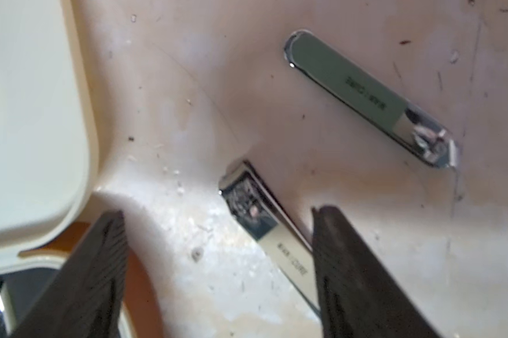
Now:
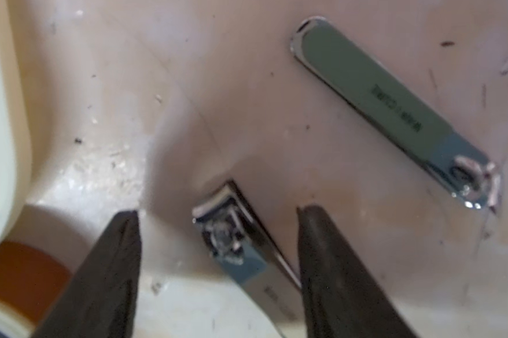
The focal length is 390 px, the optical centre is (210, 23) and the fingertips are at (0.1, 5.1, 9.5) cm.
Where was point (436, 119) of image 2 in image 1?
[398, 99]
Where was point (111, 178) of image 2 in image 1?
[156, 167]
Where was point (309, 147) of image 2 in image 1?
[306, 132]
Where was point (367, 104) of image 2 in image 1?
[343, 92]
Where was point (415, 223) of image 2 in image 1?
[398, 190]
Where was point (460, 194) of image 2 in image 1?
[423, 157]
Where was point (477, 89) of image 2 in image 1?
[434, 76]
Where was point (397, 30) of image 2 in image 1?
[364, 35]
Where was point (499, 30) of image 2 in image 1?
[444, 28]
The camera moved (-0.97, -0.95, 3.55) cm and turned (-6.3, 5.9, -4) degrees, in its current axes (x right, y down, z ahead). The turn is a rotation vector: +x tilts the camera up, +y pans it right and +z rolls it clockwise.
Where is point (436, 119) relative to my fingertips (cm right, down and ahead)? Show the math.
Match in image 1: (398, 99)
Lens distortion: small
With the camera's turn undone = (398, 99) rotated by (6.3, -5.9, 4) degrees = (344, 64)
Shift in x = 344 − 436 = -92 px
Pixels from centre = 344 − 210 = 134 px
Depth = (focal length × move right − pixels from centre × move ahead) / shift = (390 × (-0.97) − 134 × 3.55) / (-92) = (-378.3 − 475.7) / (-92) = -854 / (-92) = 9.3 cm
Right of the camera ≈ 5.4 cm
Down from the camera ≈ 2.1 cm
Offset = (right, down, depth) − fingertips = (5.4, 2.1, 9.3) − (0.1, 5.1, 9.5) = (5.3, -3.0, -0.2) cm
Between the fingers? no
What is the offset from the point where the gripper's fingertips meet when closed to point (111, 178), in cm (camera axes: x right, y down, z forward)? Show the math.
Match in image 1: (156, 167)
Lens distortion: small
With the camera's turn undone = (156, 167) rotated by (6.3, -5.9, 4) degrees = (108, 117)
Shift in y = 117 − 178 = -61 px
Pixels from centre = 117 − 23 = 94 px
Depth = (focal length × move down − pixels from centre × move ahead) / shift = (390 × (-0.95) − 94 × 3.55) / (-61) = (-370.5 − 333.7) / (-61) = -704.2 / (-61) = 11.5 cm
Right of the camera ≈ -2.9 cm
Down from the camera ≈ 4.3 cm
Offset = (right, down, depth) − fingertips = (-2.9, 4.3, 11.5) − (0.1, 5.1, 9.5) = (-3.0, -0.8, 2.0) cm
Between the fingers? no
